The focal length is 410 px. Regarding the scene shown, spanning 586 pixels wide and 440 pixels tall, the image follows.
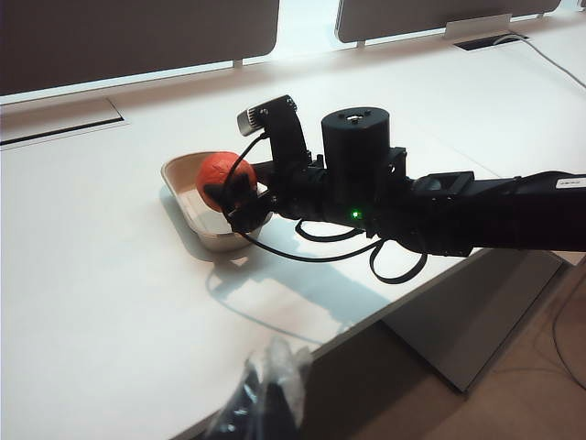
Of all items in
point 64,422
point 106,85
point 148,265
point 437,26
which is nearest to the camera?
point 64,422

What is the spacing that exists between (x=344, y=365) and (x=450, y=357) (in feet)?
1.03

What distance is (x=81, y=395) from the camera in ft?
1.29

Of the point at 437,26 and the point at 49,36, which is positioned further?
the point at 437,26

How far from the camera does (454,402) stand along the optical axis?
124.7 centimetres

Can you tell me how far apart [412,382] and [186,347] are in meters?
1.02

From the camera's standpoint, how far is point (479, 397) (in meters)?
1.27

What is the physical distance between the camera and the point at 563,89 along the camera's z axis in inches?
44.47

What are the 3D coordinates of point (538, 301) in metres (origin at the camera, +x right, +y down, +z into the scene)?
(0.528, 0.177, 0.927)

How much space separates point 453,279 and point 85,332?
0.89m

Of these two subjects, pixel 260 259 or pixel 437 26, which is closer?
pixel 260 259

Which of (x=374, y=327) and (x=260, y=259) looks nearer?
(x=260, y=259)

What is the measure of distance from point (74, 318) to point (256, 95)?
60.1cm

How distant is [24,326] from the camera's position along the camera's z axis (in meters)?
0.44

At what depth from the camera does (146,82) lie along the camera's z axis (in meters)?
0.88

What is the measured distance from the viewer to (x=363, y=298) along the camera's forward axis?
517 millimetres

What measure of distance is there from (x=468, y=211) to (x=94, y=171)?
0.55 metres

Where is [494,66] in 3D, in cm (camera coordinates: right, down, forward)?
(55.8, -44.5, 120.2)

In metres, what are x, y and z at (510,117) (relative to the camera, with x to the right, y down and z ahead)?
(0.480, -0.237, 0.958)

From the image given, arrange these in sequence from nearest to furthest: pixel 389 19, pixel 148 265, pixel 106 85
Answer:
1. pixel 148 265
2. pixel 106 85
3. pixel 389 19

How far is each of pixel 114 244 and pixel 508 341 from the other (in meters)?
0.94

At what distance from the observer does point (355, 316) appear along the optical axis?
496mm

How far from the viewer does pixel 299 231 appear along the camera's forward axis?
0.46 m
